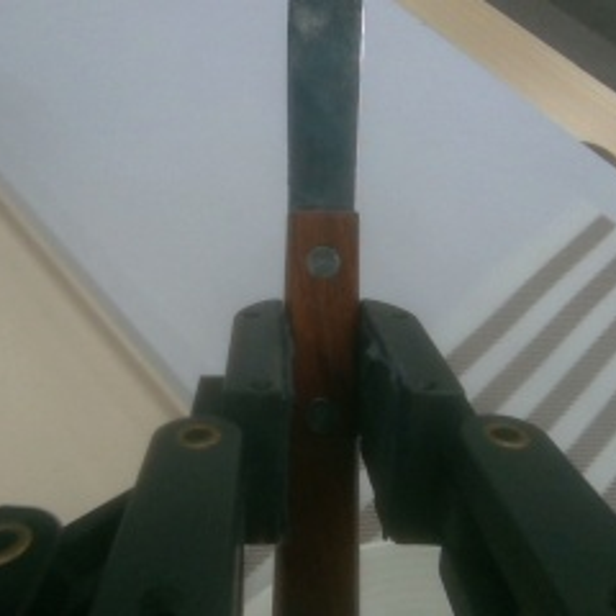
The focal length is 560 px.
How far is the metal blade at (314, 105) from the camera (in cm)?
8.8
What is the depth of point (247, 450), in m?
0.07
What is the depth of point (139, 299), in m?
0.27
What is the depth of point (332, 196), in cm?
8.8
